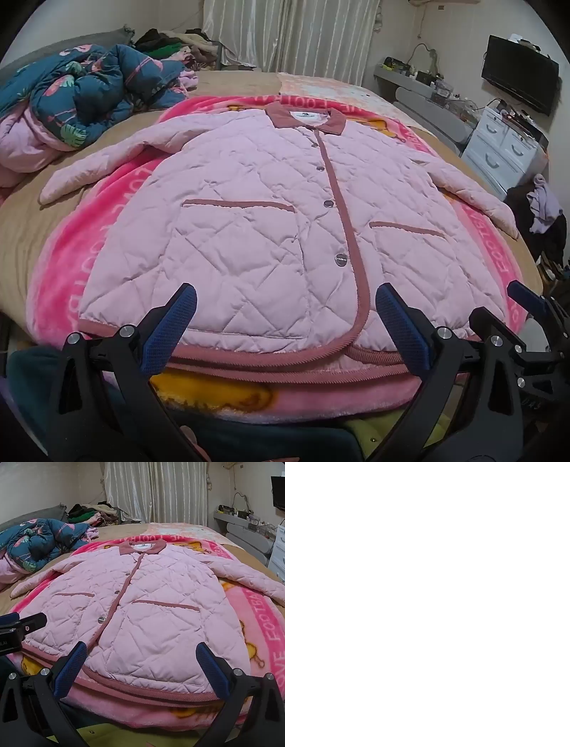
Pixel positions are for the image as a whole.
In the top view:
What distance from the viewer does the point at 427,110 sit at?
1521 mm

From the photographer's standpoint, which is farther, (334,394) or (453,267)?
(453,267)

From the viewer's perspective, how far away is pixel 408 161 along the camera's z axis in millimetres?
439

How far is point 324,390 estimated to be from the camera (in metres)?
0.164

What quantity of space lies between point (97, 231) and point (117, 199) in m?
0.076

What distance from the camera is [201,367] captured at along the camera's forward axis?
0.152 metres

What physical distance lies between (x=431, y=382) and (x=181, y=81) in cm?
119.5

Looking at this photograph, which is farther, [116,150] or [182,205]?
[116,150]

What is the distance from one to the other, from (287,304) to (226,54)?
2.948 metres

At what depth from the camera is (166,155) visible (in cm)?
39.5

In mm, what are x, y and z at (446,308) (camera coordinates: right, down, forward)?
(183, 93, 185)

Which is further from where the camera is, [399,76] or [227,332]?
[399,76]

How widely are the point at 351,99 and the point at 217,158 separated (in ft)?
3.189

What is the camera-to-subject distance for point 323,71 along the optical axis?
2.287m

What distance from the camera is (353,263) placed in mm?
227

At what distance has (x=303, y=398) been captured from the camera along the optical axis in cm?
16.0

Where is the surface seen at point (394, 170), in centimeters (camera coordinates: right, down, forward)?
(23.2, -11.9, 41.4)
